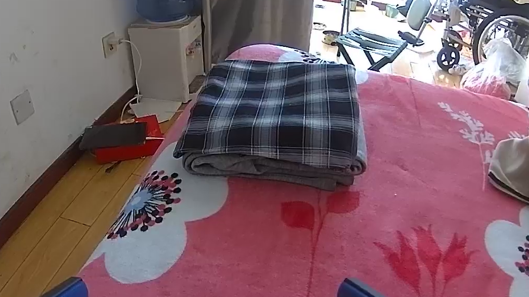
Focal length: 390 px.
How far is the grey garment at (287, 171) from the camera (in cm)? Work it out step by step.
Physical size ≈ 23.0 cm
Opposite edges: (183, 159), (352, 180)
Size in the image = √((352 − 183)² + (180 − 159)²) = 170 px
Distance from the camera = focal length × physical size ÷ size in the image = 390 × 23.0 ÷ 170 = 52.8 cm
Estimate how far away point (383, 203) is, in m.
0.481
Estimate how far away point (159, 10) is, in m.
1.480
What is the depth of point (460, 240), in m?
0.425
